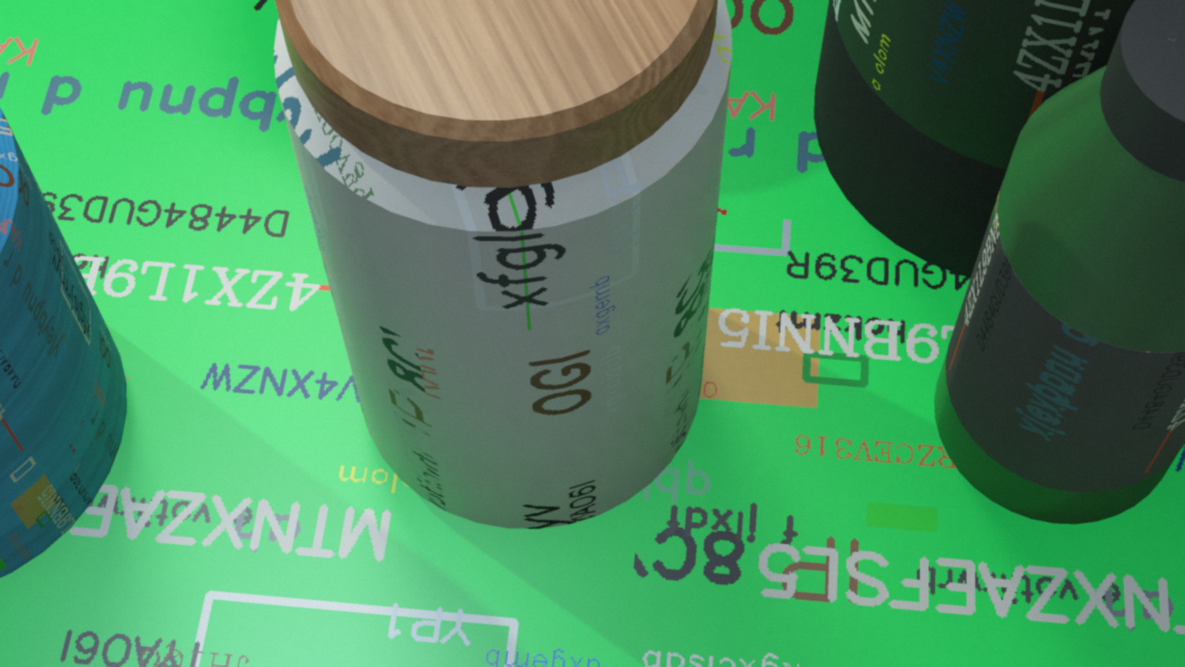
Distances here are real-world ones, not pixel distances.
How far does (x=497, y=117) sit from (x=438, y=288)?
39mm

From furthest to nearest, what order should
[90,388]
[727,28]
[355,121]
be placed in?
[90,388] → [727,28] → [355,121]

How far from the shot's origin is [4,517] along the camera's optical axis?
330 mm

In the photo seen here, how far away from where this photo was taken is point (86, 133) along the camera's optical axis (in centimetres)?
40.3

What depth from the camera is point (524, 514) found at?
343mm

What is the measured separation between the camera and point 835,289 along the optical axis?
38.2 centimetres

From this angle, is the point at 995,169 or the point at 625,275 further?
the point at 995,169

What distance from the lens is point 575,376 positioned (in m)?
0.298

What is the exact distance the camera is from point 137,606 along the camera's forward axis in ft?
1.143

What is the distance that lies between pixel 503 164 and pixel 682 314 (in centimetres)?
6.8

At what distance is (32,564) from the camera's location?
13.89 inches

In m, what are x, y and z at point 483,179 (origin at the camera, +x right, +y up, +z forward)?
(-0.015, 0.021, 0.251)

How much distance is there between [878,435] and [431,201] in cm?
14.0

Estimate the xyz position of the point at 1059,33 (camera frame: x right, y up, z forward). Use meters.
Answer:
(0.080, 0.051, 0.312)

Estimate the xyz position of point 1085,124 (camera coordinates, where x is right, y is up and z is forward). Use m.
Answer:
(0.077, 0.032, 0.282)

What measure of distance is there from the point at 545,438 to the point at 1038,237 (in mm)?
90

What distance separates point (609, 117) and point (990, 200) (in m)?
0.136

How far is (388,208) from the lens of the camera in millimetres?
259

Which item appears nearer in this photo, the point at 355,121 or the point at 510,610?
the point at 355,121

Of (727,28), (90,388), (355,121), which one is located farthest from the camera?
(90,388)

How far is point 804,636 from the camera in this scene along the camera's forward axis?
0.344 metres

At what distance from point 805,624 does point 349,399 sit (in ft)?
0.335
